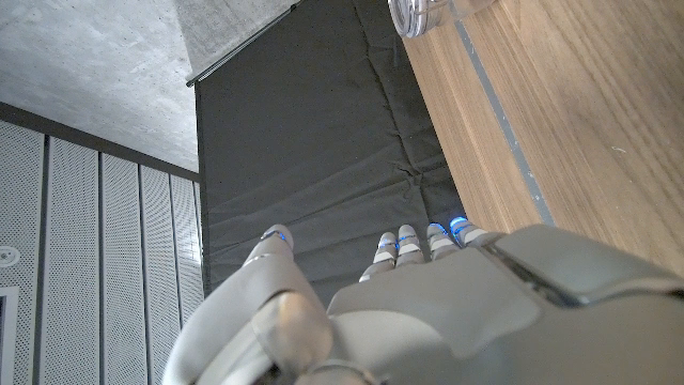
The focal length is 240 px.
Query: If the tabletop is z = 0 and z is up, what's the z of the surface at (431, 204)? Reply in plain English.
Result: Relative to the tabletop, the height of the surface at (431, 204) is 4.4 cm.
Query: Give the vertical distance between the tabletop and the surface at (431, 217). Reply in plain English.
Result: Measured up from the tabletop, the surface at (431, 217) is at 5.4 cm.
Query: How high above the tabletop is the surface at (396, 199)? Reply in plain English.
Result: Measured up from the tabletop, the surface at (396, 199) is at 12.2 cm.
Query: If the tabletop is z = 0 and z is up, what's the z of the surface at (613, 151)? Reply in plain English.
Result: Measured up from the tabletop, the surface at (613, 151) is at 0.0 cm.
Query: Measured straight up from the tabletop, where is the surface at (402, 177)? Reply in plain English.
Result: Measured up from the tabletop, the surface at (402, 177) is at 9.3 cm.
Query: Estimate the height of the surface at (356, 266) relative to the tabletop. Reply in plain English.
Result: The surface at (356, 266) is 27.9 cm above the tabletop.
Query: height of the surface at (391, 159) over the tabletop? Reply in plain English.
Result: Relative to the tabletop, the height of the surface at (391, 159) is 10.5 cm.
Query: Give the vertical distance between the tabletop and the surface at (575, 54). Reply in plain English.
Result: Measured up from the tabletop, the surface at (575, 54) is at 0.0 cm.
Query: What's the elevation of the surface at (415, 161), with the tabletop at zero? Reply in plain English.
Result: Relative to the tabletop, the height of the surface at (415, 161) is 4.8 cm.
